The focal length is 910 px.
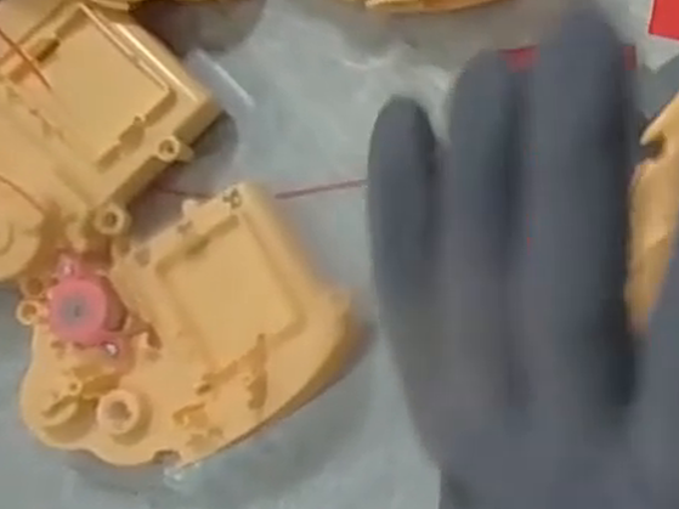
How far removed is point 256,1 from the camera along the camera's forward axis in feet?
1.076

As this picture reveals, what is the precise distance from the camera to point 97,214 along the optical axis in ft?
1.048

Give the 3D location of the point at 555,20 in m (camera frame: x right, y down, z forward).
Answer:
(0.071, -0.078, 0.292)

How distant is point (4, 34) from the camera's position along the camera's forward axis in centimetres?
32.0

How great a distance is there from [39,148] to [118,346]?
6.6 cm

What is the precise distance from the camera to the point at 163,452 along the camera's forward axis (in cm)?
31.4

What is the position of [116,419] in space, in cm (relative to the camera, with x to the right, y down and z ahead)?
(-6.2, 4.8, 31.2)

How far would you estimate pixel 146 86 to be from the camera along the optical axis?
1.041 feet

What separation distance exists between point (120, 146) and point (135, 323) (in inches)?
2.17

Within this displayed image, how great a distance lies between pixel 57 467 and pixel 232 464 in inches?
2.45

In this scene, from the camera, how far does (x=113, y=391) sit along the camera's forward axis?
0.311 m

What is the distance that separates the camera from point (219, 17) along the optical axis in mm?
334

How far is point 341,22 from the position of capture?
0.317 m

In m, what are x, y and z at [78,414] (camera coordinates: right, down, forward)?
(-0.073, 0.046, 0.314)

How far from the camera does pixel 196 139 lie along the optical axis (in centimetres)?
32.9
